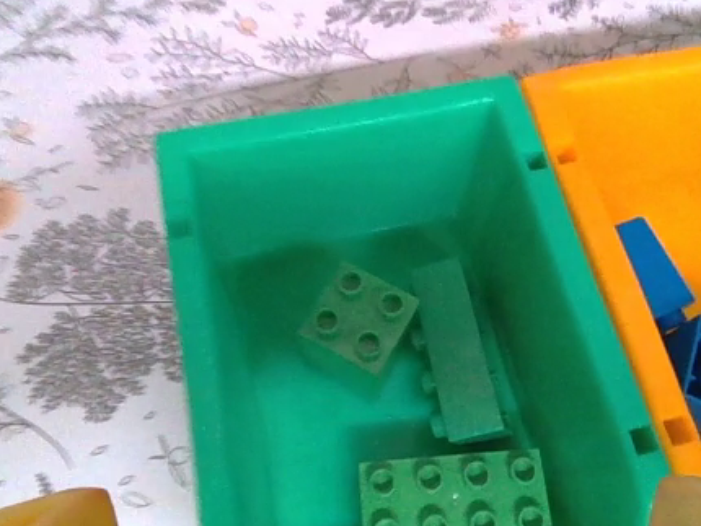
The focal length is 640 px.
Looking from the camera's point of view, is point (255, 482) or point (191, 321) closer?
point (191, 321)

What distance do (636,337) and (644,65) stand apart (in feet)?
0.329

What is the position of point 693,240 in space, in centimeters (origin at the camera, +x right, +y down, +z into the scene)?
(15.1, -1.0, 27.3)

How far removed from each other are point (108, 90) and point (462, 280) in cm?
19.5

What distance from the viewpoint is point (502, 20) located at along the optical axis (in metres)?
0.328

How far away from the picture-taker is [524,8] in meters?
0.332

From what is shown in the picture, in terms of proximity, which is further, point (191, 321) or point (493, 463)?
point (493, 463)

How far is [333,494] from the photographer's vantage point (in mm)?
229

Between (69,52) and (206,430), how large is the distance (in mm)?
232

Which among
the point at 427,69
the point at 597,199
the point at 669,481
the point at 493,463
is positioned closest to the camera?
the point at 669,481

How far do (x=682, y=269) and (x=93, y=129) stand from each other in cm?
27.0

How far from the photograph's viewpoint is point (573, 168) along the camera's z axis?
198mm

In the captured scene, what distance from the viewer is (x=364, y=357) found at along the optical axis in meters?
0.209

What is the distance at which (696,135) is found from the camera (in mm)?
259

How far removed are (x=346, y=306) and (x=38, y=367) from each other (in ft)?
0.419

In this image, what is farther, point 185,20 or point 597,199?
point 185,20

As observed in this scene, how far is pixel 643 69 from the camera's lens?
0.708ft

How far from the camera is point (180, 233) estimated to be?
7.37 inches

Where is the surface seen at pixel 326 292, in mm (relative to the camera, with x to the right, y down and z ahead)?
(-8, 10, 220)

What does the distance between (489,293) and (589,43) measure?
160mm

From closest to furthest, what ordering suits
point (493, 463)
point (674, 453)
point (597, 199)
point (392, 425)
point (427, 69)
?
point (674, 453)
point (597, 199)
point (493, 463)
point (392, 425)
point (427, 69)

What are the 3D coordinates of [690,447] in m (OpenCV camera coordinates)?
(0.089, 0.048, 0.162)

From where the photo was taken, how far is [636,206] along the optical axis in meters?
0.279
